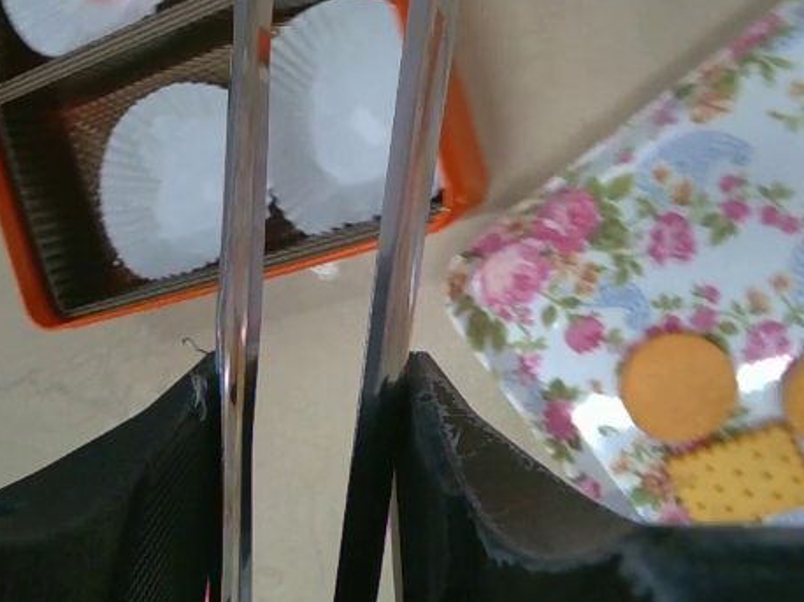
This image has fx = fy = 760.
true width of the orange cookie at (678, 374): 4.1 cm.
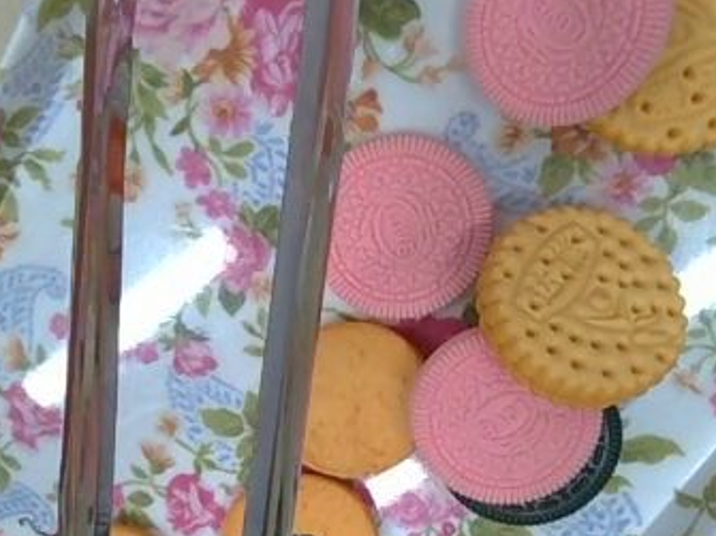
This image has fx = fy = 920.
true width of the orange-tan cookie at (582, 306): 4.6 cm.
